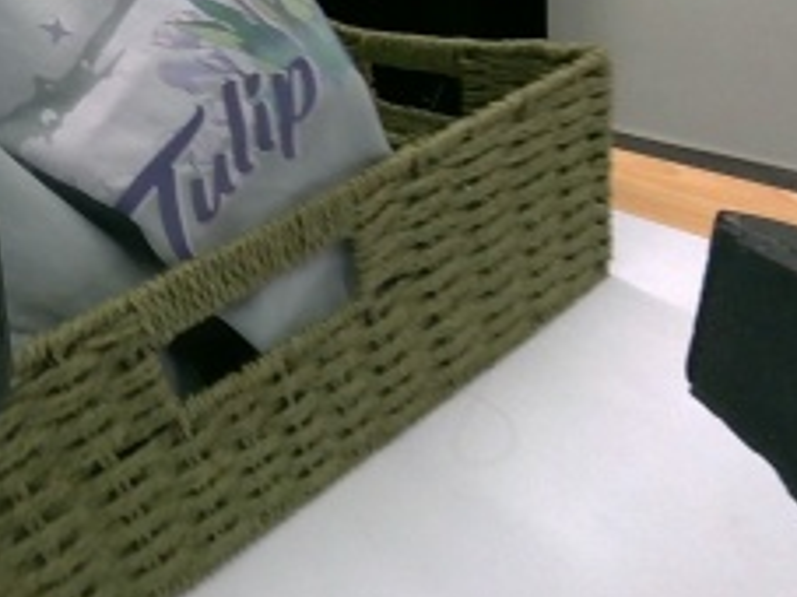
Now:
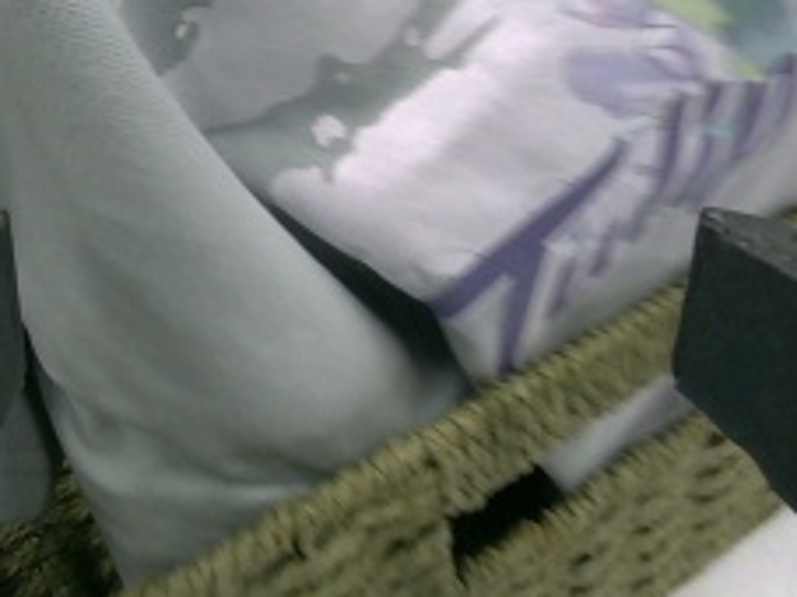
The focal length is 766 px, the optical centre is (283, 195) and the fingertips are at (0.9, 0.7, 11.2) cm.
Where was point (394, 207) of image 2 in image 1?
[85, 152]
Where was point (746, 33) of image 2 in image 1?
[259, 48]
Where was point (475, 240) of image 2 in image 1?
[131, 167]
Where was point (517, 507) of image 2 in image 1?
[222, 362]
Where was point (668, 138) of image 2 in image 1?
[229, 104]
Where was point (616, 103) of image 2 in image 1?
[190, 87]
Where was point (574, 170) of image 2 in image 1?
[178, 124]
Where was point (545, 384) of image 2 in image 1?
[203, 264]
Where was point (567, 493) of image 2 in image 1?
[260, 353]
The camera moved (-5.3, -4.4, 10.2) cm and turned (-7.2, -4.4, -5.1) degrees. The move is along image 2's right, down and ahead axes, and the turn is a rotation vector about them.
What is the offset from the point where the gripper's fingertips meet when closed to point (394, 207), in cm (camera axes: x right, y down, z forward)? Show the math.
Same point in image 1: (85, 152)
Lens distortion: small
Without the rotation = (85, 152) rotated by (7.2, 4.4, 5.1) degrees = (153, 41)
Disparity in x = 153 - 394 = -241 px
Pixels from centre = 153 - 283 = -130 px
Depth = (focal length * move right - pixels from centre * move ahead) / disparity = (766 * (-5.3) - (-130) * 10.2) / (-241) = (-4059.8 - (-1326)) / (-241) = -2733.8 / (-241) = 11.3 cm
Right of the camera = (x - centre x) * depth / focal length = (394 - 283) * 11.3 / 766 = 1.6 cm
Down from the camera = (y - centre y) * depth / focal length = (207 - 195) * 11.3 / 766 = 0.2 cm
Offset = (right, down, depth) - fingertips = (1.6, 0.2, 11.3) - (0.9, 0.7, 11.2) = (0.7, -0.5, 0.1) cm
Between the fingers? yes
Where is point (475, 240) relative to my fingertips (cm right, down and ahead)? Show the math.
Same point in image 1: (131, 167)
Lens distortion: small
Without the rotation = (131, 167) rotated by (7.2, 4.4, 5.1) degrees = (197, 60)
Disparity in x = 197 - 475 = -278 px
Pixels from centre = 197 - 283 = -86 px
Depth = (focal length * move right - pixels from centre * move ahead) / disparity = (766 * (-5.3) - (-86) * 10.2) / (-278) = (-4059.8 - (-877.2)) / (-278) = -3182.6 / (-278) = 11.4 cm
Right of the camera = (x - centre x) * depth / focal length = (475 - 283) * 11.4 / 766 = 2.9 cm
Down from the camera = (y - centre y) * depth / focal length = (240 - 195) * 11.4 / 766 = 0.7 cm
Offset = (right, down, depth) - fingertips = (2.9, 0.7, 11.4) - (0.9, 0.7, 11.2) = (2.0, 0.0, 0.2) cm
Between the fingers? yes
